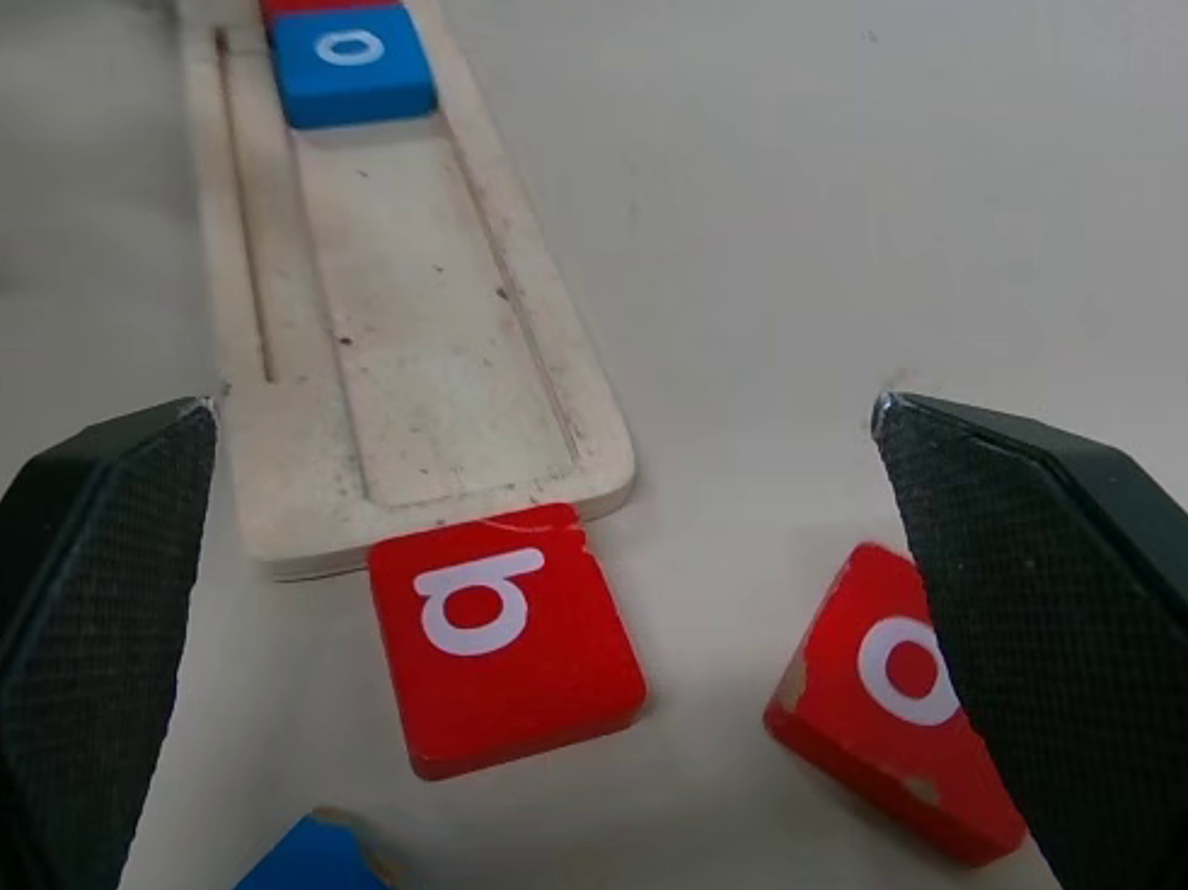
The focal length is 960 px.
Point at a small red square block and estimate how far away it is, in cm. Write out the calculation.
Position in the image: (511, 666)
Opposite edges: (481, 523), (534, 752)
Size in the image = sqrt((534 - 481)**2 + (752 - 523)**2) = 235 px
Real size ~ 3.0 cm
Distance = focal length * real size / size in the image = 960 * 3.0 / 235 = 12.3 cm
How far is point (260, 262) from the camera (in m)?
0.17
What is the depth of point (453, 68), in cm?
21.0
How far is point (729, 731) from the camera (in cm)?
11.6
